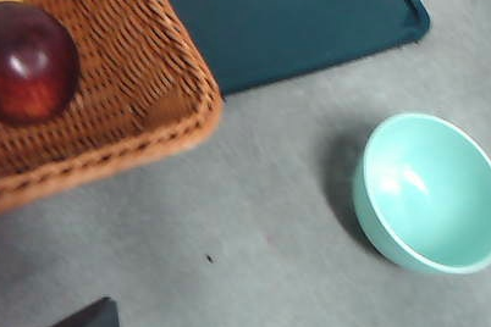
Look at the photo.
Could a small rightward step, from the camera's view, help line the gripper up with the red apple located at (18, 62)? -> no
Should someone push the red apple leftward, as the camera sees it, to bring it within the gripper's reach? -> no
